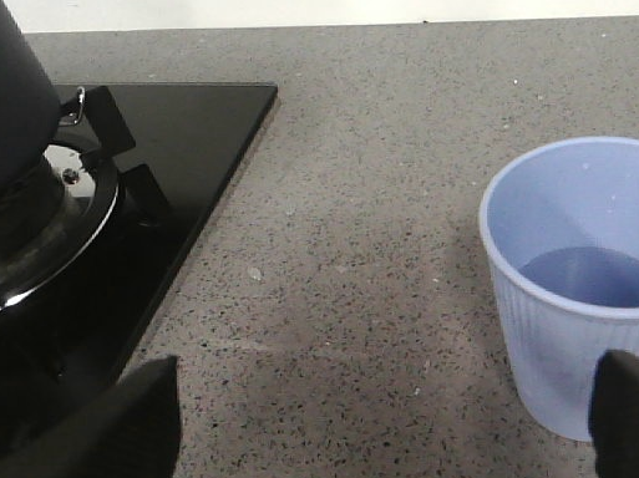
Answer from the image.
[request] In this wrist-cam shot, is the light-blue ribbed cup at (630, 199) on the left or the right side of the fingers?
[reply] right
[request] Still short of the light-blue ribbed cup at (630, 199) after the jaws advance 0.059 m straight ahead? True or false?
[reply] true
